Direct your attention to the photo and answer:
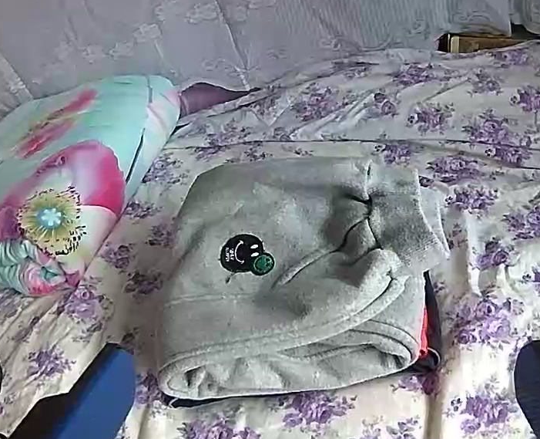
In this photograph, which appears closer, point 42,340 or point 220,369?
point 220,369

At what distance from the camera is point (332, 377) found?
1.197ft

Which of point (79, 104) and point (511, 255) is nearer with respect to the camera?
point (511, 255)

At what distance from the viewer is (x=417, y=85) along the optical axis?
648 mm

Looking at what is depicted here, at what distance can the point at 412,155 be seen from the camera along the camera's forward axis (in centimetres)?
62.6

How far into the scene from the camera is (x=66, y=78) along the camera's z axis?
33.65 inches

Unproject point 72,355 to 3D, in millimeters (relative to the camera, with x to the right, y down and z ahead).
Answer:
(-229, 153, 493)

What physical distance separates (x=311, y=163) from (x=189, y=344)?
18.8 centimetres

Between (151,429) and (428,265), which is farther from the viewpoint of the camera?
(151,429)

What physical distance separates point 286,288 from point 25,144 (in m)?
0.58

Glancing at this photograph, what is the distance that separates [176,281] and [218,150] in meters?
0.39

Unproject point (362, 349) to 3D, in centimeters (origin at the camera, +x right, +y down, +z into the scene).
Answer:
(7.3, 10.5, 36.7)

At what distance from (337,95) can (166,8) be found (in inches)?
13.36

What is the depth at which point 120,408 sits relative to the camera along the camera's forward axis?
0.350ft

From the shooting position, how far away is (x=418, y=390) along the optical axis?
38.9 cm

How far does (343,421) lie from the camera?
37.6 centimetres

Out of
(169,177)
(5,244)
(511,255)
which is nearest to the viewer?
(511,255)

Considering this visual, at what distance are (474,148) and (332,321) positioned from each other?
1.277 ft

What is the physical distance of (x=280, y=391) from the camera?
37.7 cm

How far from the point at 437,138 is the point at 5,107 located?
88.5 cm

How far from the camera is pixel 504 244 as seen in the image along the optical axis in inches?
19.00

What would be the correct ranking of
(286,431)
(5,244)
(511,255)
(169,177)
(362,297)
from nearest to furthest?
(362,297)
(286,431)
(511,255)
(5,244)
(169,177)

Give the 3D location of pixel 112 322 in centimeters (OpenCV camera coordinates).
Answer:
(-18.7, 12.0, 52.7)
